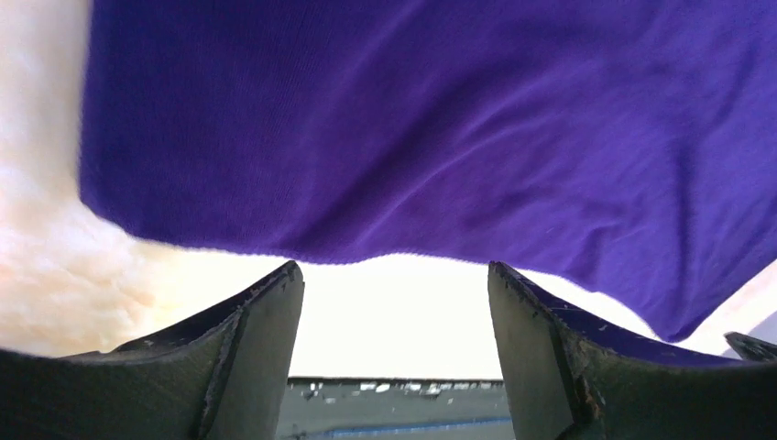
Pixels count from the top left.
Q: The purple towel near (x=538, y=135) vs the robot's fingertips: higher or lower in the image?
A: higher
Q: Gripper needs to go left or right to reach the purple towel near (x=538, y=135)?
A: right
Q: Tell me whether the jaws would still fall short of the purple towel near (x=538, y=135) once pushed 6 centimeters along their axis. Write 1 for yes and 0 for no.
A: 1
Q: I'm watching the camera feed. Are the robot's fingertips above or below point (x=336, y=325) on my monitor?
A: above
